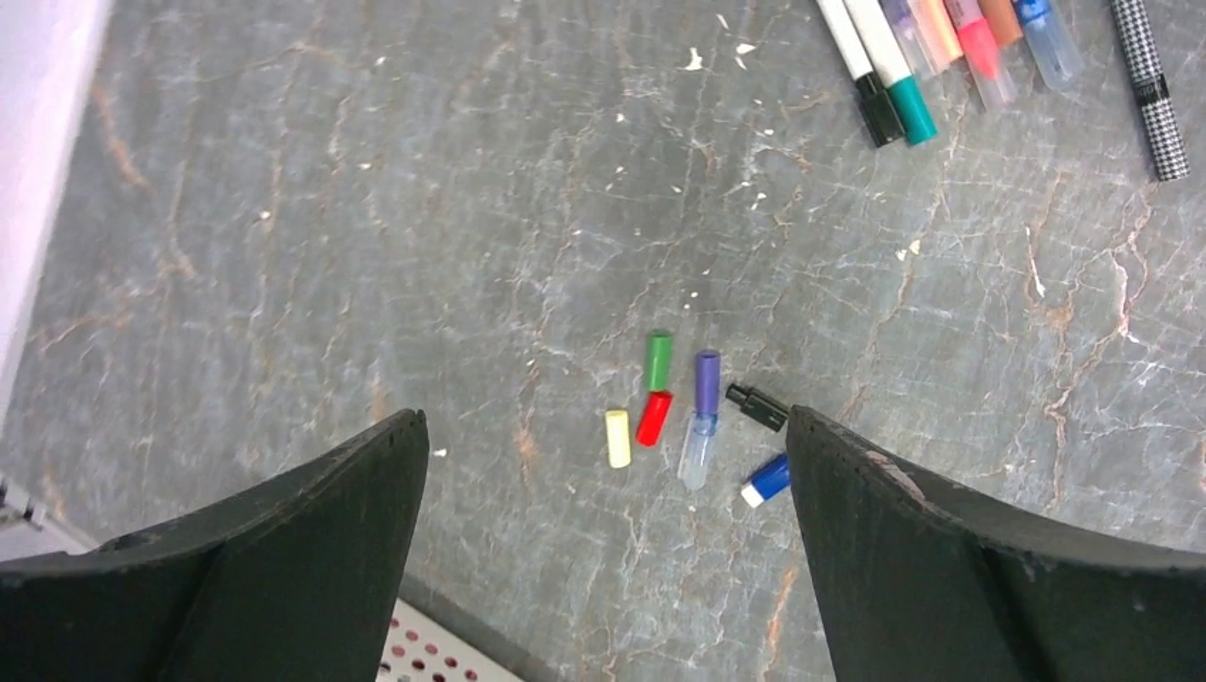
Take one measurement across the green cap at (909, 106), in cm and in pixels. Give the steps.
Physical span: about 3.0 cm
Opposite edges: (898, 81), (925, 141)
Apparent span = sqrt((925 - 898)^2 + (141 - 81)^2) = 66 px
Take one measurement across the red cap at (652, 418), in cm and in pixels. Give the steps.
Physical span: about 3.2 cm
Opposite edges: (644, 445), (662, 391)
Apparent span = sqrt((662 - 644)^2 + (445 - 391)^2) = 57 px
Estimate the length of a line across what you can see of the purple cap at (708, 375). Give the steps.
Physical span: about 3.5 cm
Opposite edges: (708, 350), (708, 414)
Apparent span = 414 - 350 = 64 px
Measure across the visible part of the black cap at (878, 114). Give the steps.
Physical span: about 3.2 cm
Opposite edges: (862, 77), (891, 141)
Apparent span = sqrt((891 - 862)^2 + (141 - 77)^2) = 70 px
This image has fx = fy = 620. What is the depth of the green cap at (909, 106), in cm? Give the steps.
Depth = focal length * physical span / apparent span = 620 * 3.0 / 66 = 28.2 cm
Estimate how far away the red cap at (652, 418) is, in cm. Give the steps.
Depth = focal length * physical span / apparent span = 620 * 3.2 / 57 = 34.8 cm
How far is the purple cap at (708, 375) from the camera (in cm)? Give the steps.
Depth = focal length * physical span / apparent span = 620 * 3.5 / 64 = 33.9 cm
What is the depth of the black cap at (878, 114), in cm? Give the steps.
Depth = focal length * physical span / apparent span = 620 * 3.2 / 70 = 28.3 cm
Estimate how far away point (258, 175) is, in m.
0.379
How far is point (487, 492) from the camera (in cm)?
37.9
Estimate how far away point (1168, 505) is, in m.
0.293
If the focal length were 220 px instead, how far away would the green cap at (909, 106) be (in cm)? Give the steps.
Depth = focal length * physical span / apparent span = 220 * 3.0 / 66 = 10.0 cm
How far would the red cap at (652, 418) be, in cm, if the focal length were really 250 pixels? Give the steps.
Depth = focal length * physical span / apparent span = 250 * 3.2 / 57 = 14.0 cm
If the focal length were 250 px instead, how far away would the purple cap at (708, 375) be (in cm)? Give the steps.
Depth = focal length * physical span / apparent span = 250 * 3.5 / 64 = 13.7 cm
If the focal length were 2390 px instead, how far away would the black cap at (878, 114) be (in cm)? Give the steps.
Depth = focal length * physical span / apparent span = 2390 * 3.2 / 70 = 109.3 cm
